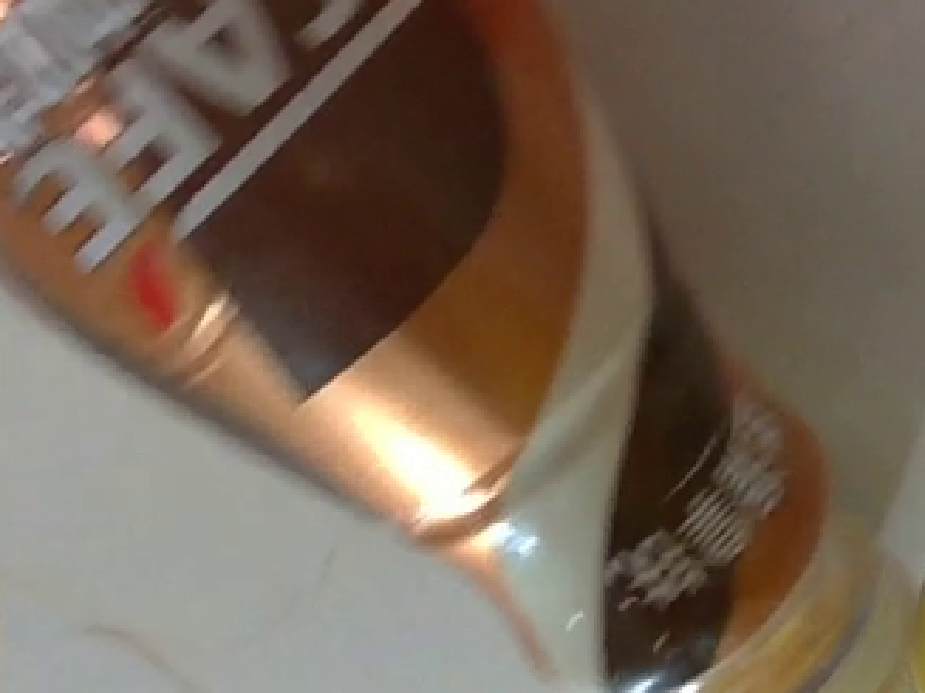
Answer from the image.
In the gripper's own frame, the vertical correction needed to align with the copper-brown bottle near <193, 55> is 45 mm up.
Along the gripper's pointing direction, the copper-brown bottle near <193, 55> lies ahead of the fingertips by 7 mm.
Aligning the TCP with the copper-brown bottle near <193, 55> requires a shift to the left.
